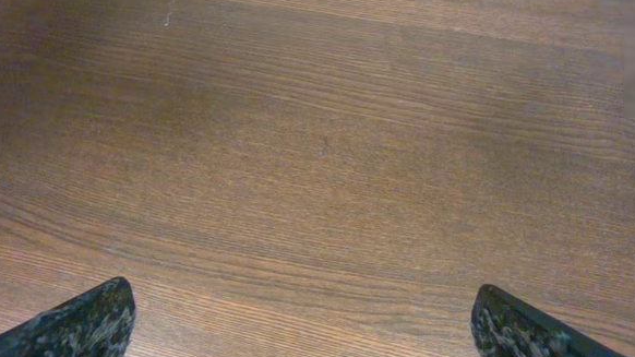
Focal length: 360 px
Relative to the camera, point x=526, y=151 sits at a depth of 0.304 metres.
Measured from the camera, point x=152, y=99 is 0.333 metres away.
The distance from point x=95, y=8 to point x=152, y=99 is 0.138 metres.
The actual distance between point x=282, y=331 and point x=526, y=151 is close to 0.251 metres.
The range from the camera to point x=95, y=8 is 0.369 metres.
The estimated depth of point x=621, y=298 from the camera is 0.267 metres.
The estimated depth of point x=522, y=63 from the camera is 0.328 metres.
